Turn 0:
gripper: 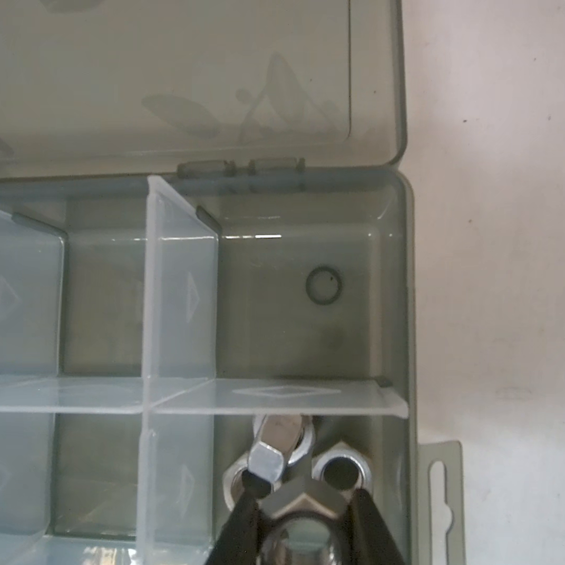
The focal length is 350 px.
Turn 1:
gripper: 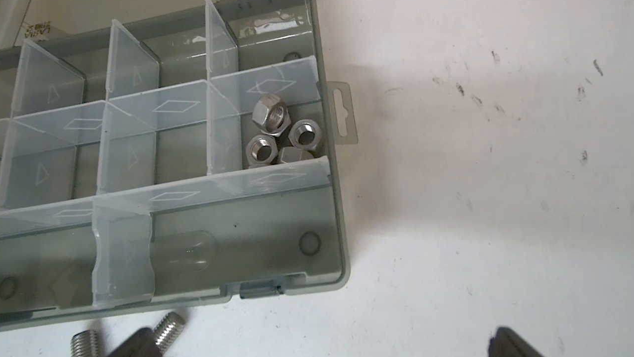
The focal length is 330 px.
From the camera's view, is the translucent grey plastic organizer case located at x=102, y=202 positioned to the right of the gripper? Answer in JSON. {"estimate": false}
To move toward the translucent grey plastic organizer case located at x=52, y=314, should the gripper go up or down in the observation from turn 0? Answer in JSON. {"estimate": "up"}
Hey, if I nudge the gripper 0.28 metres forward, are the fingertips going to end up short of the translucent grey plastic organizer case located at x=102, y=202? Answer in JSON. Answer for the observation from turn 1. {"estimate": false}
